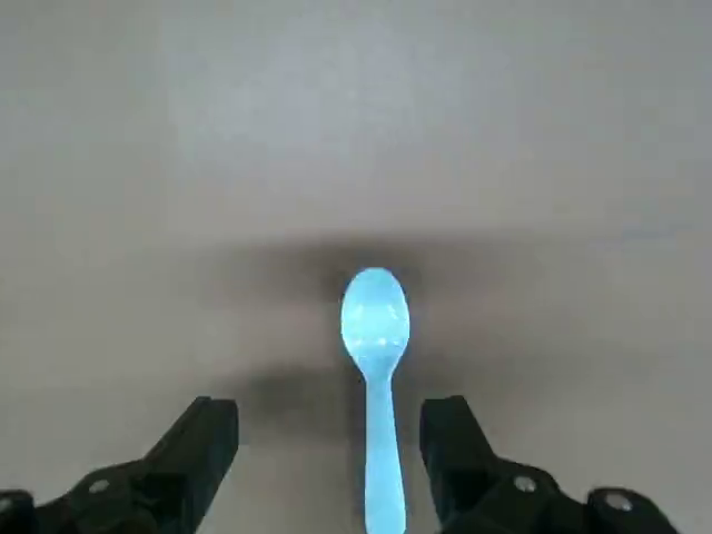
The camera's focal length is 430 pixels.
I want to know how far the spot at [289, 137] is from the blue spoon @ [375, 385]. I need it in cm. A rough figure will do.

The spot at [289, 137] and the blue spoon @ [375, 385] sit about 12 centimetres from each other.

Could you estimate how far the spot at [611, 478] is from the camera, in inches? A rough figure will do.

Seen from the camera, the spot at [611, 478] lies at a depth of 9 inches.

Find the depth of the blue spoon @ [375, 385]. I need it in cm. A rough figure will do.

The distance from the camera to the blue spoon @ [375, 385] is 21 centimetres.

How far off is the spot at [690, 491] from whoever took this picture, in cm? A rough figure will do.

The camera is separated from the spot at [690, 491] by 23 centimetres.

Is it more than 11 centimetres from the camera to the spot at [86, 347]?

Yes.

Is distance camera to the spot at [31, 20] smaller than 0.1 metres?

No.

